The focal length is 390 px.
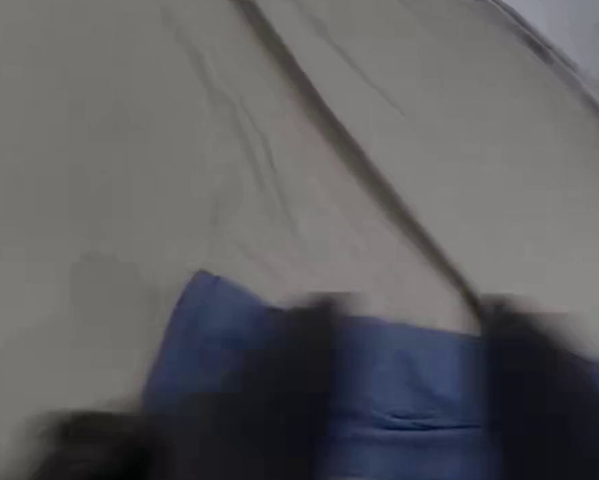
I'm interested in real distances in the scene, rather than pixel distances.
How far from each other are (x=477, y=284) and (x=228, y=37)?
36.0 cm

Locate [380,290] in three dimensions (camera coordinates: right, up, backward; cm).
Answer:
(6.4, -4.2, -31.4)

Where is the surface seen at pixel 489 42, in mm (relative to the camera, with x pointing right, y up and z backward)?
(439, 461, -744)

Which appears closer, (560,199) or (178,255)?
(178,255)

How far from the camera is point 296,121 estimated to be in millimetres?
358

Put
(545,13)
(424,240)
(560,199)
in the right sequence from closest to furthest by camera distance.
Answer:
(424,240), (560,199), (545,13)

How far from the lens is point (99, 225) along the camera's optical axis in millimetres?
242

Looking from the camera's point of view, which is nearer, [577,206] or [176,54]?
[176,54]

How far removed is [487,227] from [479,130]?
183mm

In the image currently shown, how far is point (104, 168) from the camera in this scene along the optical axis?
0.845 feet

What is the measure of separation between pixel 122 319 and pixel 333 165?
0.224m

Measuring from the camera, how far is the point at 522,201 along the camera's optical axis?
474 millimetres

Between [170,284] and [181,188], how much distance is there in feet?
0.243

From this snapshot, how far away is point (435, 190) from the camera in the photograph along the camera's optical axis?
403 millimetres

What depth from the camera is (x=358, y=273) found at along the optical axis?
31.4 cm

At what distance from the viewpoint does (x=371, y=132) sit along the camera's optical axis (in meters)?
0.400

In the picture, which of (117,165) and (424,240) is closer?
(117,165)

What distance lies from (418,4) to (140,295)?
72.9 cm

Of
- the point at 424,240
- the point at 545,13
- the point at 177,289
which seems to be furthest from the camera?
the point at 545,13

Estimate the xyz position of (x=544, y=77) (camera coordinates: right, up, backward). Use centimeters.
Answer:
(66.4, 43.0, -83.4)

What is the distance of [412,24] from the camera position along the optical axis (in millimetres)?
580

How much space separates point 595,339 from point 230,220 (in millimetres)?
461

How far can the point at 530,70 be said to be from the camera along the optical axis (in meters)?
0.799
